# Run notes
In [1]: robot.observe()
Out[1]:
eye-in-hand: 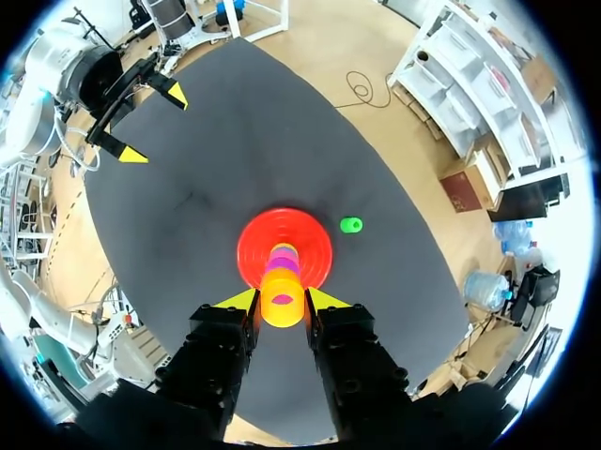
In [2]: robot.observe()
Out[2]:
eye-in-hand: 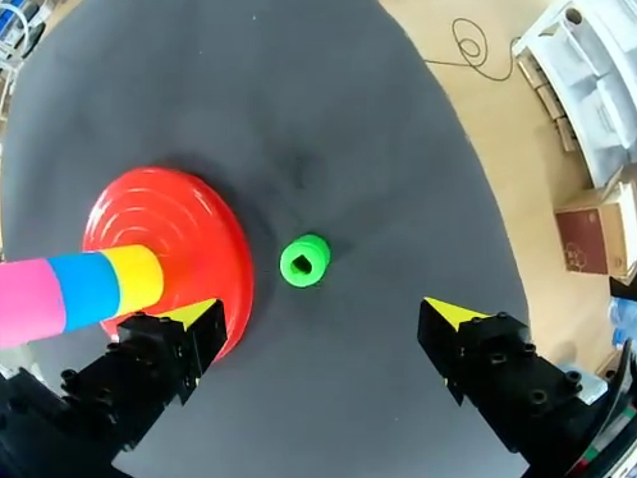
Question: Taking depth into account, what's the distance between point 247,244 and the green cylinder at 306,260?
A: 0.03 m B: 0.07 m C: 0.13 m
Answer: B

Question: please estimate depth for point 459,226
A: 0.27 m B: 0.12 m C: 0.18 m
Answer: C

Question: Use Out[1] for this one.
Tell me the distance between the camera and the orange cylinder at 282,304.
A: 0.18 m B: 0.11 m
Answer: B

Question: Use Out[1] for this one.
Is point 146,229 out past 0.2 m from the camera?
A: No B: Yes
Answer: B

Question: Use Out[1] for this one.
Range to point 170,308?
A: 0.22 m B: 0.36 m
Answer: B

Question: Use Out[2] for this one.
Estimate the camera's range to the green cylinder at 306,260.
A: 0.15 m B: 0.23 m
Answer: A

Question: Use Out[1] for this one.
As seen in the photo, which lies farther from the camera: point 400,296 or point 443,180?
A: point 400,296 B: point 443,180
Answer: B

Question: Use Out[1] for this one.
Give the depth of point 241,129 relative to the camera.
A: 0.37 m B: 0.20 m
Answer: A

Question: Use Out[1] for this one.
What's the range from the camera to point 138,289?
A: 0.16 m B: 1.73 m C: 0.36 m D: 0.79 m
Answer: C

